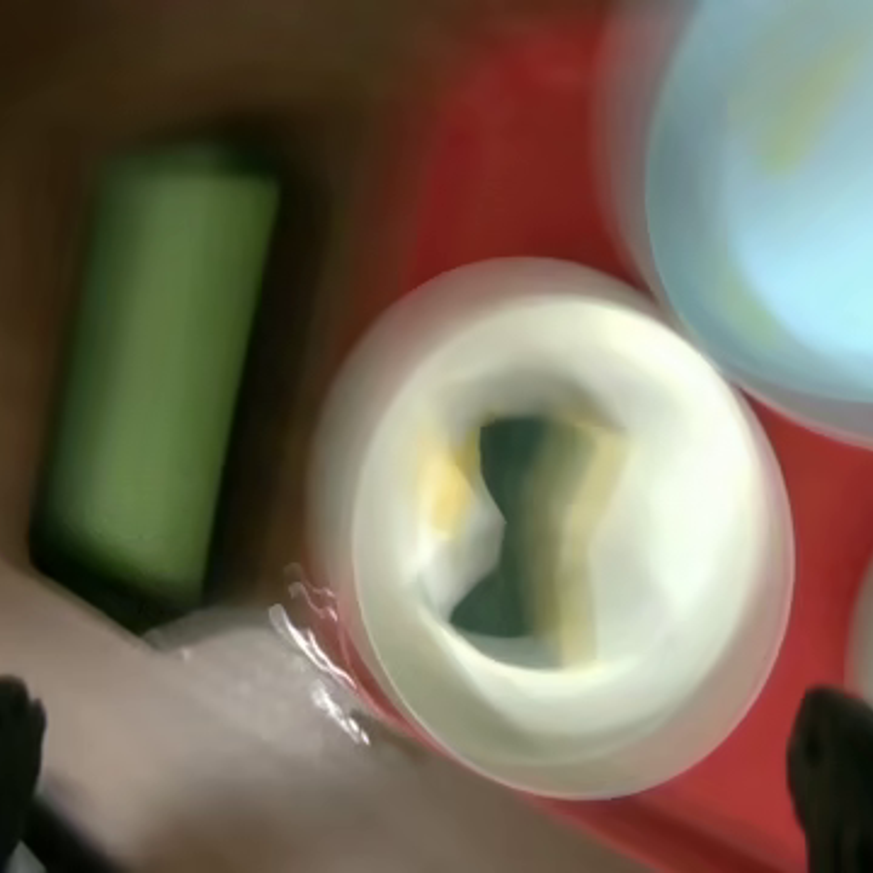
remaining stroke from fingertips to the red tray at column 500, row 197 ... 27.2cm.
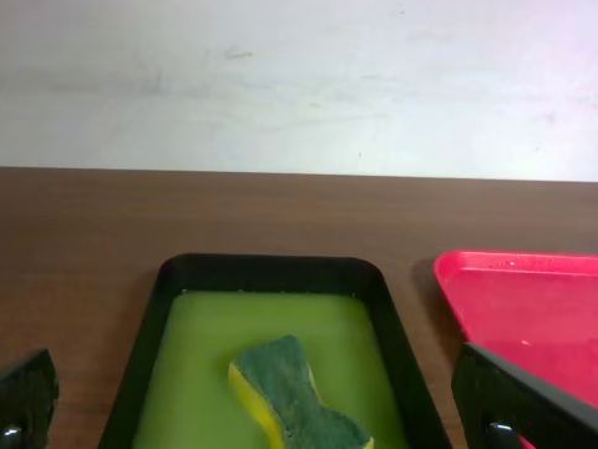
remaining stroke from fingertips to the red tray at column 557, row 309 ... 22.7cm.
